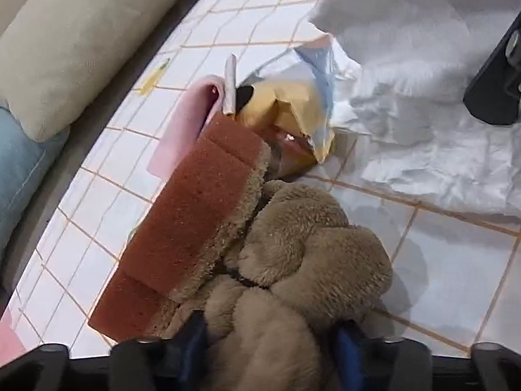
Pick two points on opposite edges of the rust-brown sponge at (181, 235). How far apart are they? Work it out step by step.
Physical span ≈ 3.4 cm
Edges: (147, 213), (222, 262)
Span in the image = √((222 - 147)² + (262 - 213)²) = 90 px
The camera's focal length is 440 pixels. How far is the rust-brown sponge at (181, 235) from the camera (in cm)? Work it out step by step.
Distance from the camera = focal length · physical span / span in the image = 440 · 3.4 / 90 = 16.6 cm
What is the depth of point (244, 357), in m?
0.13
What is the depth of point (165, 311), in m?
0.17
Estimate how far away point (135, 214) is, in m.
0.32
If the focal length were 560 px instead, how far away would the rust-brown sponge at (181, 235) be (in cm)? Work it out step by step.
Distance from the camera = focal length · physical span / span in the image = 560 · 3.4 / 90 = 21.2 cm
